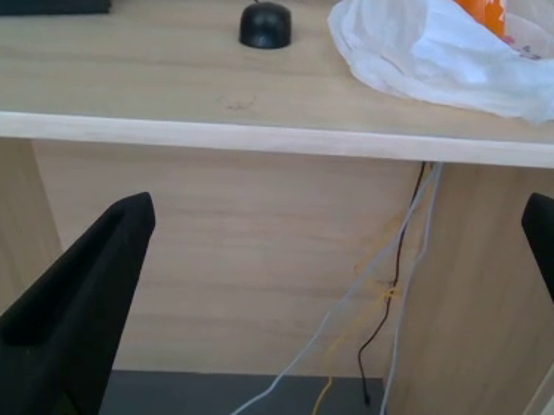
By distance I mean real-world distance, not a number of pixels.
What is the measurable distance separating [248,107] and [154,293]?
824 millimetres

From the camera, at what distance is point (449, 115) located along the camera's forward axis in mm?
361

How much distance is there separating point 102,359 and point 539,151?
0.33 m

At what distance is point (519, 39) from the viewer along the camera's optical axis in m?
0.48

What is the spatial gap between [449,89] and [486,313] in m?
0.42

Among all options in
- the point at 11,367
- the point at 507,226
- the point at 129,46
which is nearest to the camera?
the point at 11,367

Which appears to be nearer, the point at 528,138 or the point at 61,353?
the point at 61,353

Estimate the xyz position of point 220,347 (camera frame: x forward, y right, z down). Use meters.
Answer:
(1.192, -0.138, 0.349)

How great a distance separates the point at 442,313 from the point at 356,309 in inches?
10.66

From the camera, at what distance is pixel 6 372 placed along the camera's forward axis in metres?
0.08

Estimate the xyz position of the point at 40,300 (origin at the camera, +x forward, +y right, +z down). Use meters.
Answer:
(0.093, -0.044, 0.018)

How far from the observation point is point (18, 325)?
0.09 metres

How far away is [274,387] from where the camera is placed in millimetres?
1174

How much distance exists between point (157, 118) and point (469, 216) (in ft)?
1.76

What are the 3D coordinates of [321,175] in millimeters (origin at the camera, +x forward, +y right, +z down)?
(890, 81, -58)

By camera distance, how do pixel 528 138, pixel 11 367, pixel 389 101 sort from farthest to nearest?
pixel 389 101 → pixel 528 138 → pixel 11 367

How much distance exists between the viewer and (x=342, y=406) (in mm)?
1141

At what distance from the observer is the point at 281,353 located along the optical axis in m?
1.19

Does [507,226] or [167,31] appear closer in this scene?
[167,31]

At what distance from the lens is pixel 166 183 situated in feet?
3.03

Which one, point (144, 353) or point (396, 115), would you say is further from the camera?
point (144, 353)

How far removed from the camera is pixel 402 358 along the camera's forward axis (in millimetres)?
1025

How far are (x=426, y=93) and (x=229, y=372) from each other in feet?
3.38
